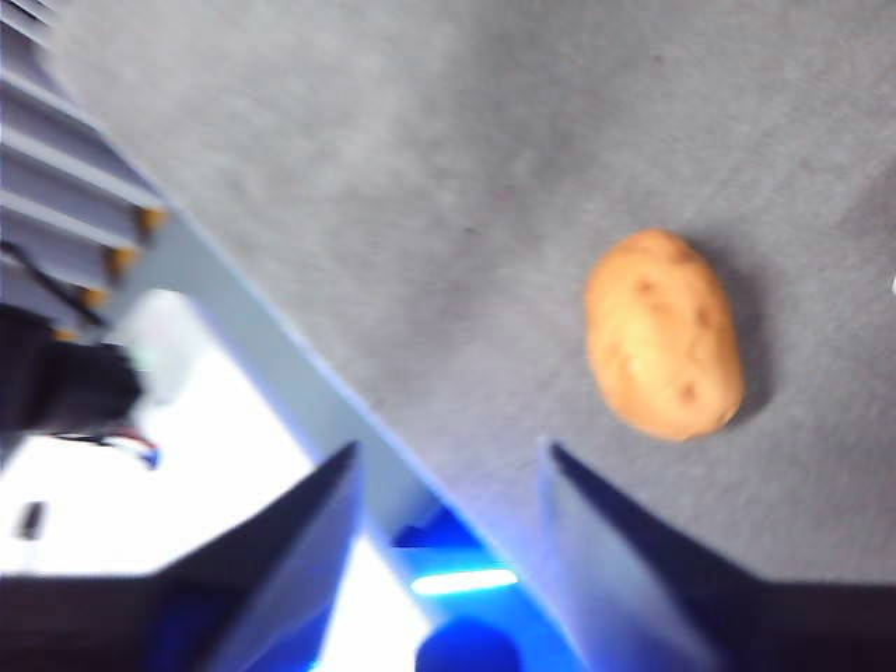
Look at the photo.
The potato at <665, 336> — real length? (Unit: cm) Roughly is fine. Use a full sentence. In real life, the potato at <665, 336> is about 9 cm long.
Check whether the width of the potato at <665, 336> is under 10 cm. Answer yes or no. yes
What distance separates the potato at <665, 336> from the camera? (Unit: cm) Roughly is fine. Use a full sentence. In camera coordinates, the potato at <665, 336> has a depth of 26 cm.
